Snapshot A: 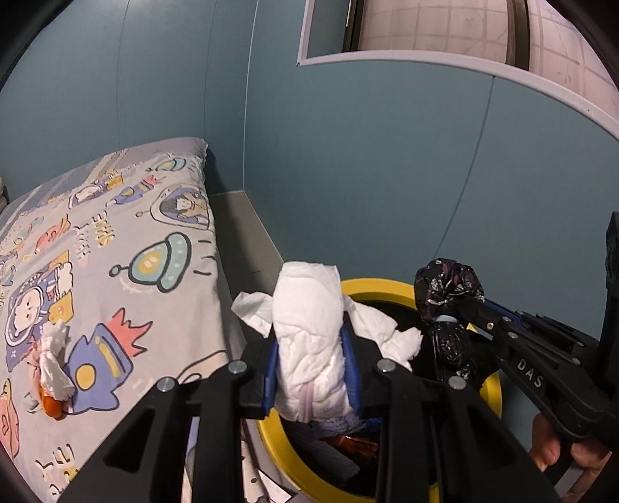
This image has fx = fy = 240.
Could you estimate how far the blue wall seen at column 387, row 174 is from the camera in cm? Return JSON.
{"result_cm": 43.3}
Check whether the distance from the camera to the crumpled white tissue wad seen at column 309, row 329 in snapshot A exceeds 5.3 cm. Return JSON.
{"result": true}
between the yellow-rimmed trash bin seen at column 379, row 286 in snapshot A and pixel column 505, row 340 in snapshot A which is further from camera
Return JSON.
{"result": "yellow-rimmed trash bin seen at column 379, row 286 in snapshot A"}
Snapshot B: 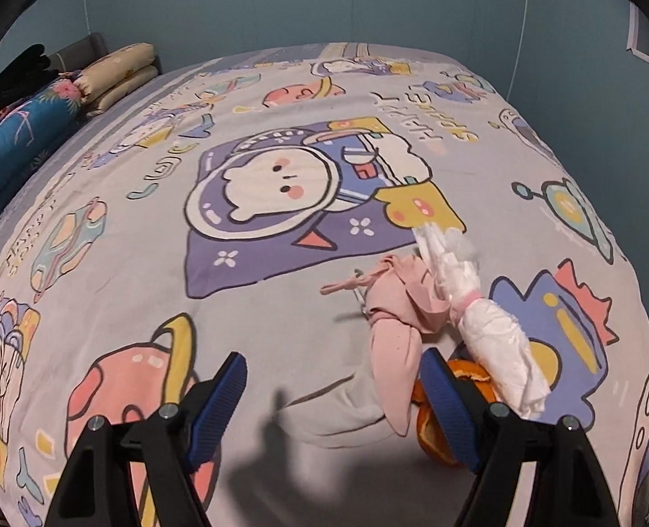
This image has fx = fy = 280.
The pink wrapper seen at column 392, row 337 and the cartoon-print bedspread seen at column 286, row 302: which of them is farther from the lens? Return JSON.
{"result": "cartoon-print bedspread"}
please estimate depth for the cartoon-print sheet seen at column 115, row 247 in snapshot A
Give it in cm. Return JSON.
{"result_cm": 37.1}
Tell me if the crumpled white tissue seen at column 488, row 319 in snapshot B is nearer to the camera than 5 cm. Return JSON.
{"result": false}
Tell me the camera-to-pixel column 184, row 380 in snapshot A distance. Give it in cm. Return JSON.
{"result_cm": 22.2}
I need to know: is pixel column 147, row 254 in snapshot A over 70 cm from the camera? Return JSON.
{"result": false}
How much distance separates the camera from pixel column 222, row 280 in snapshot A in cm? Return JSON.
{"result_cm": 38.7}
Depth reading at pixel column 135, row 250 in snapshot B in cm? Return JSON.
{"result_cm": 23.5}
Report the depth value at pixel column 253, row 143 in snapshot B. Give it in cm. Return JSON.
{"result_cm": 33.6}
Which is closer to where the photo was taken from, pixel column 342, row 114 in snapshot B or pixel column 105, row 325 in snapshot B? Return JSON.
{"result": "pixel column 105, row 325 in snapshot B"}
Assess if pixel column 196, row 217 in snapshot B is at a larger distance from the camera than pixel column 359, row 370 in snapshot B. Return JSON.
{"result": true}
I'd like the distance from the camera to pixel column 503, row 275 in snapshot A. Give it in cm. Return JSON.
{"result_cm": 25.7}
